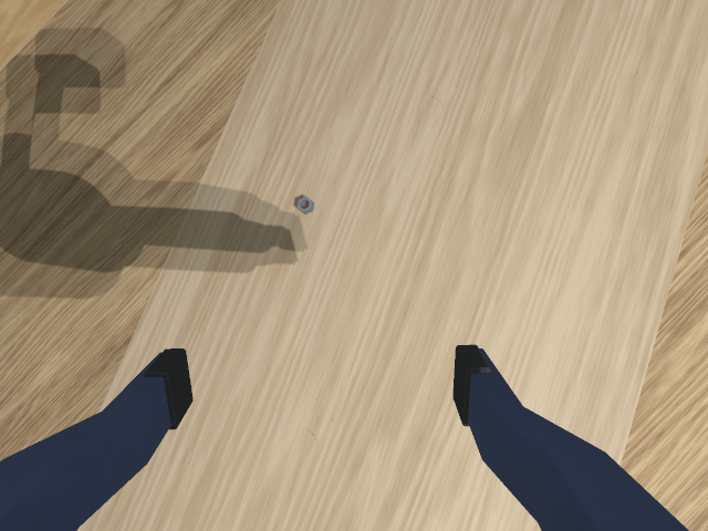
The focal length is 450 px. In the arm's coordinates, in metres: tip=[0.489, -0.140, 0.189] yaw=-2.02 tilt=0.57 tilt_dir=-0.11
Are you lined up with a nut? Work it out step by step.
Nut: at (302, 202)
Spot straight below the gripper: (383, 371)
Offset right in the image ≈ -0.052 m
Offset up in the image ≈ 0.109 m
Image right, in the arm's axes = (cos(yaw), sin(yaw)) = (cos(-2.02), sin(-2.02)) = (-0.434, -0.901)
Image up, in the arm's axes = (-sin(yaw), cos(yaw)) = (0.901, -0.434)
Move = offset right * image right + offset up * image up = -0.052 * (-0.434, -0.901) + 0.109 * (0.901, -0.434) = (0.121, 0.000) m
Goal = tip + move = (0.489, -0.140) + (0.121, 0.000) = (0.610, -0.140) m
Distance to move = sqrt(0.121^2 + 0.000^2) = 0.121 m
Lined up (within 0.02 m)? 0.121 >= 0.02, so no
